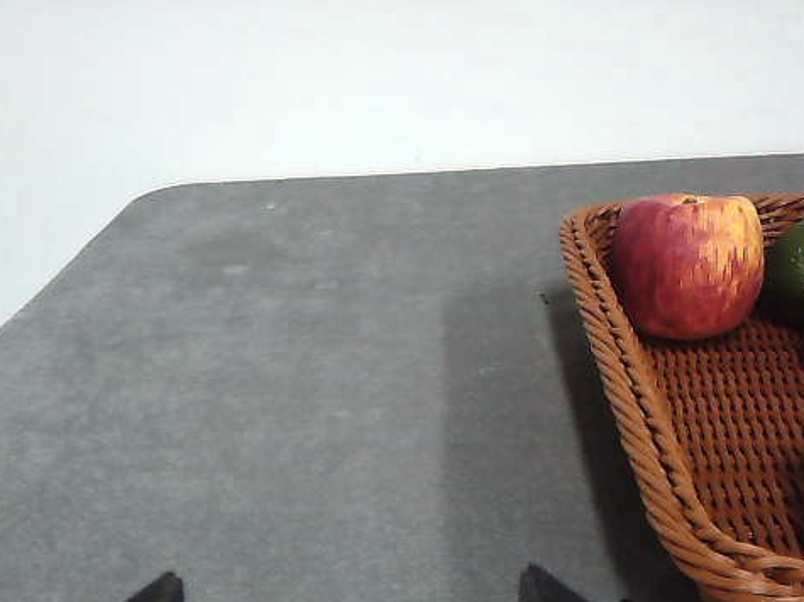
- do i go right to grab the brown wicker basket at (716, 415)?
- yep
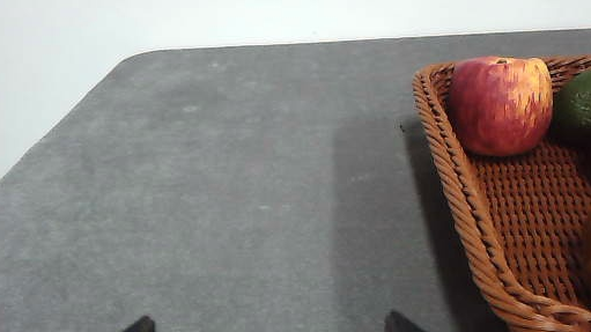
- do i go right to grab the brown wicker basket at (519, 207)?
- yep
